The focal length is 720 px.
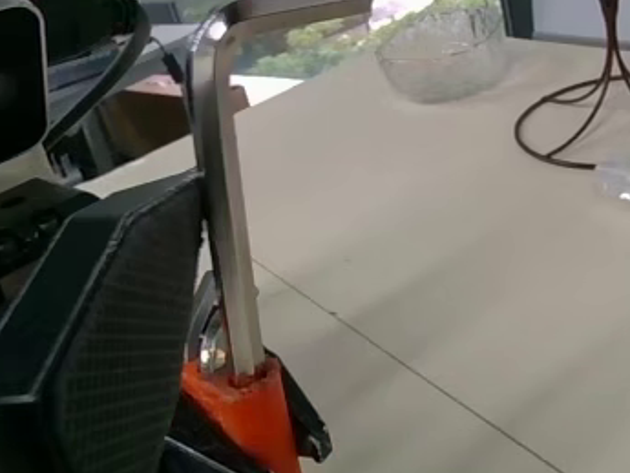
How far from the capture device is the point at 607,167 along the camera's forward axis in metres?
0.422

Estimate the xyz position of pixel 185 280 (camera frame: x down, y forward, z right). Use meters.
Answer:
(0.005, 0.092, -0.016)

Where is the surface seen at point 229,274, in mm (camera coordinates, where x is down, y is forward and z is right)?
(5, 106, -12)

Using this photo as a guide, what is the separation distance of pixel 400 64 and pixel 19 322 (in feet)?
2.009

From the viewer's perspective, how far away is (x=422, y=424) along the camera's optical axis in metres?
0.321

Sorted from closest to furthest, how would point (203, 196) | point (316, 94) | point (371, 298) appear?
point (203, 196)
point (371, 298)
point (316, 94)

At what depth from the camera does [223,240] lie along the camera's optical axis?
0.103m

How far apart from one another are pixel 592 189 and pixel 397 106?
0.867ft

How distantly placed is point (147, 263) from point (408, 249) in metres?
0.378

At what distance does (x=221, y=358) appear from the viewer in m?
0.112

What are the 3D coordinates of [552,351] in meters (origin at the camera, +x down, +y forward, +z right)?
(0.053, 0.333, 0.110)

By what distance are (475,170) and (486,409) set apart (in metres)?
0.238

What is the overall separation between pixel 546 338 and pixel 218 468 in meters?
0.259

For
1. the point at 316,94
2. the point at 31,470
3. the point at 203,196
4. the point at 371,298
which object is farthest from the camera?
the point at 316,94

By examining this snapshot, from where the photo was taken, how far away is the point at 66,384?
64mm

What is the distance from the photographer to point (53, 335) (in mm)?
65

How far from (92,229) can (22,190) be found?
0.341ft

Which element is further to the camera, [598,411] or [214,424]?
[598,411]

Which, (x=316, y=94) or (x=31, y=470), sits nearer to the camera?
(x=31, y=470)

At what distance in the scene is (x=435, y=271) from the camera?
420 mm

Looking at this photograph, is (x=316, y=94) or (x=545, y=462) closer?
(x=545, y=462)

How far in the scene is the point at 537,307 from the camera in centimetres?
36.4

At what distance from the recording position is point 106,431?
0.070 metres
